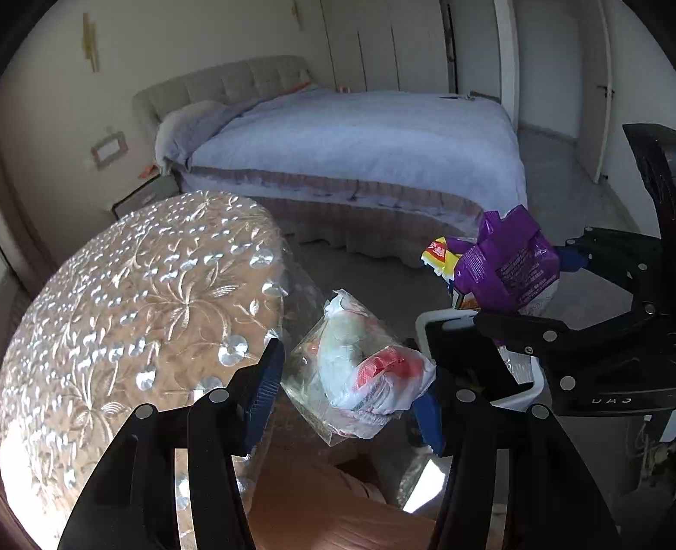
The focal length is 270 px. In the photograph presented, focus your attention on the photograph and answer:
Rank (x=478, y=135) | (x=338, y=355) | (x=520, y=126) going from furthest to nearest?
(x=520, y=126) → (x=478, y=135) → (x=338, y=355)

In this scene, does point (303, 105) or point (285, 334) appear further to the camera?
point (303, 105)

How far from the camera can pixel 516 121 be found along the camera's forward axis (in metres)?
2.11

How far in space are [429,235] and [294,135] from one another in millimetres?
608

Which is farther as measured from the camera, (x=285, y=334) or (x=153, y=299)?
(x=153, y=299)

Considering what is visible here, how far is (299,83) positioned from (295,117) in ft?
5.49

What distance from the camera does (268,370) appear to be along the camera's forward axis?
0.09 m

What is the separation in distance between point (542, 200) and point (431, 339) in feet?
4.64

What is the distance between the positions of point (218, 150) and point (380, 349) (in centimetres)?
137.5

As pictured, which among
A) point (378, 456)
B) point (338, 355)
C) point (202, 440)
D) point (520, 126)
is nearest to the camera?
point (202, 440)

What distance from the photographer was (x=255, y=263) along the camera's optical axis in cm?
24.3

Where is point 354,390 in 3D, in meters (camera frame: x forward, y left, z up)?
(0.070, -0.005, -0.033)

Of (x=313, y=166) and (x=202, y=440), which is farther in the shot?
(x=313, y=166)

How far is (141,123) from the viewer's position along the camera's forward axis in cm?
123.7

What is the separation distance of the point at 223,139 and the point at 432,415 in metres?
1.45

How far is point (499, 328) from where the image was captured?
10.9 centimetres

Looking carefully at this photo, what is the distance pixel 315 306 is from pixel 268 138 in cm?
95.6

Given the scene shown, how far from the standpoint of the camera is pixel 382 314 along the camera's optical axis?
0.84 metres

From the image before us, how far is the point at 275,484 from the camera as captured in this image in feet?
0.41

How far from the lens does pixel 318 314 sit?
257mm

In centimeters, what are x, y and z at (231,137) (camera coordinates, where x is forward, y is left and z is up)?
(111.7, 52.5, 68.3)

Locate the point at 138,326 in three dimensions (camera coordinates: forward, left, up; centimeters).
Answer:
(20.7, 19.9, -5.0)

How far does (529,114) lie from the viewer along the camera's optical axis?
2.42m
